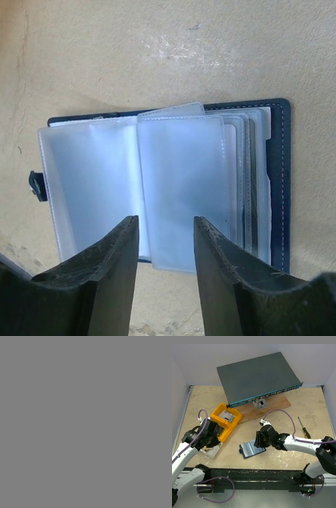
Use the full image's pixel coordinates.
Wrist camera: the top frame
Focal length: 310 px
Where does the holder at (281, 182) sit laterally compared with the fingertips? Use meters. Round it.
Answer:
0.06 meters right
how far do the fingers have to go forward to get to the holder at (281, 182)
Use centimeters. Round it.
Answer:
2 centimeters
